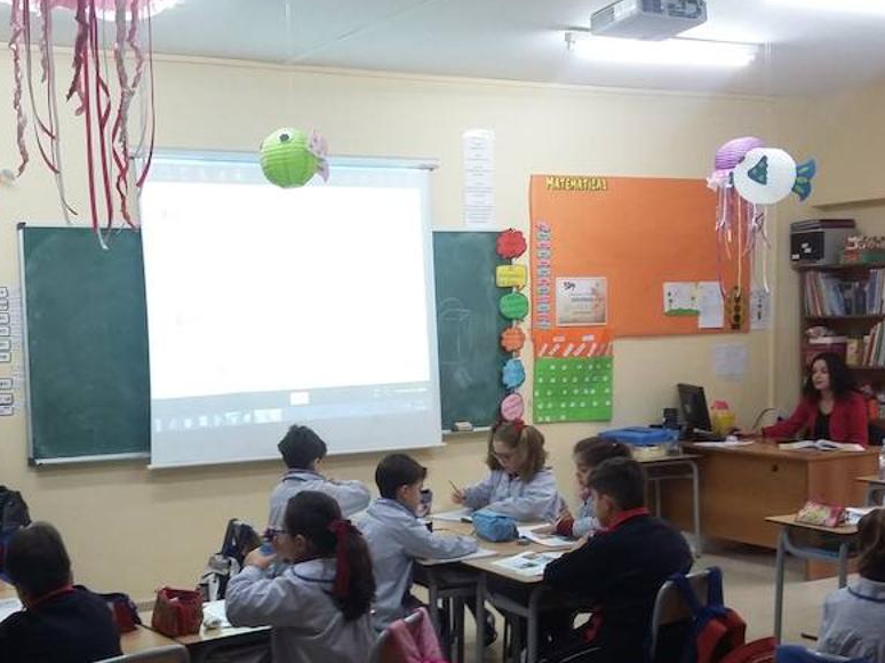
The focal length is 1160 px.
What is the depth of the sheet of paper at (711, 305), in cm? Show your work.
Opposite edges: (711, 281), (711, 329)
Physical span: about 34.2 cm
Span in the image = 329 - 281 = 48 px
Distance = focal length * physical span / span in the image = 1160 * 34.2 / 48 = 826.5 cm
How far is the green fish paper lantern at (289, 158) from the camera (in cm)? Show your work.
Opposite edges: (258, 159), (327, 159)
Physical span: about 30.6 cm
Span in the image = 327 - 258 = 69 px
Distance = focal length * physical span / span in the image = 1160 * 30.6 / 69 = 514.4 cm
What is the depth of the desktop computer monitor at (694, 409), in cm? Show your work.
Opposite edges: (689, 383), (697, 435)
Physical span: about 35.4 cm
Span in the image = sqrt((697 - 689)^2 + (435 - 383)^2) = 53 px
Distance = focal length * physical span / span in the image = 1160 * 35.4 / 53 = 774.8 cm
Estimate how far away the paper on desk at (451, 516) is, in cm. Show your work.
Opposite edges: (427, 517), (470, 517)
Physical span: about 20.4 cm
Span in the image = 470 - 427 = 43 px
Distance = focal length * physical span / span in the image = 1160 * 20.4 / 43 = 550.3 cm
